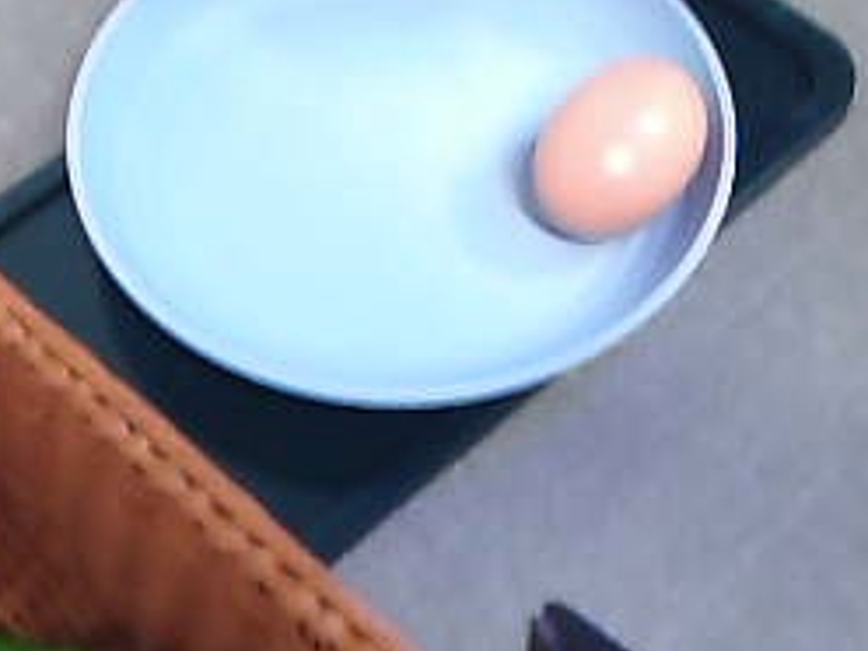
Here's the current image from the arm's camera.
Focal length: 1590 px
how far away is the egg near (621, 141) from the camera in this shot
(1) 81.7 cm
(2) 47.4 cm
2
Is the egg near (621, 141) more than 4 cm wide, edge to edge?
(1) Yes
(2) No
1
